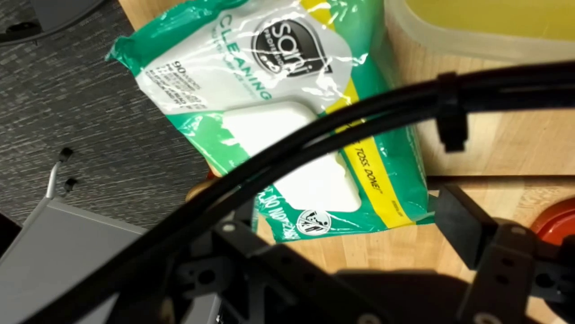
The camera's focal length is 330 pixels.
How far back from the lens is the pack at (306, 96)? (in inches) approximately 7.0 inches
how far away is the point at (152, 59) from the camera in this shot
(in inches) approximately 7.4 inches
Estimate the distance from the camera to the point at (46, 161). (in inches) approximately 80.3 inches
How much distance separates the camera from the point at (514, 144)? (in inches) approximately 9.4 inches
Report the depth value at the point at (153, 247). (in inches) approximately 3.5 inches
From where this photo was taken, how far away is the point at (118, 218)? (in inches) approximately 96.2 inches
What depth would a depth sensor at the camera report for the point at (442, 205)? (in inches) approximately 6.1 inches
